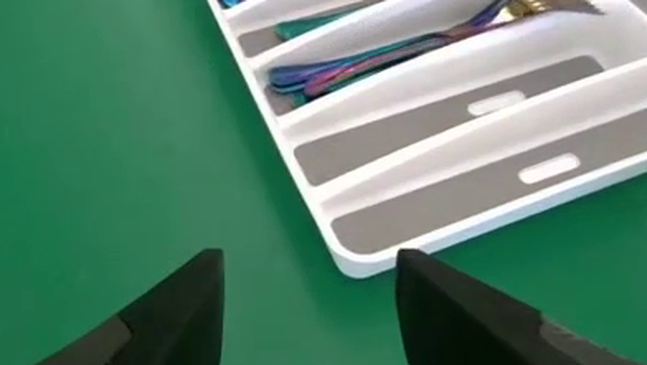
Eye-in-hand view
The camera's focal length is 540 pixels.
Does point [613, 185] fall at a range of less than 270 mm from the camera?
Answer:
No
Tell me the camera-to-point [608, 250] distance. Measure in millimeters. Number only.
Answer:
322
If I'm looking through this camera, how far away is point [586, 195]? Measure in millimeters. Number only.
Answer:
343
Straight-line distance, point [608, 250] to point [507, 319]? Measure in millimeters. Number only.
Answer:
279
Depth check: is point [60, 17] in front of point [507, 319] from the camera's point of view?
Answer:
No
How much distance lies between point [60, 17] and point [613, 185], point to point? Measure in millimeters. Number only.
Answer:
423
